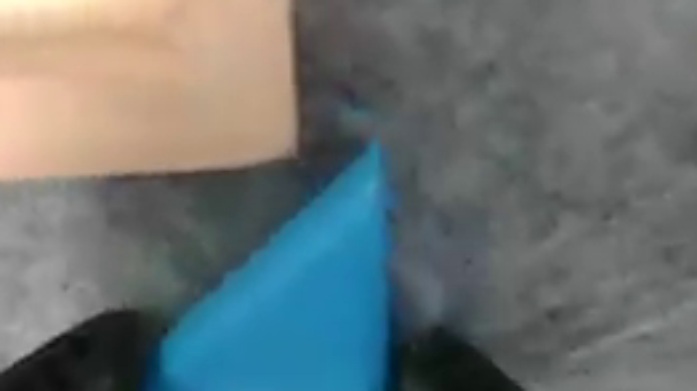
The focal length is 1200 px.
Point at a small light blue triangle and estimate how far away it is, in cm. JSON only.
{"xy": [293, 331], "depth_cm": 12.0}
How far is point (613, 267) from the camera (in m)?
0.118
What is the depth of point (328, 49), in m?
0.110
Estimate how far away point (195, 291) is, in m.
0.128
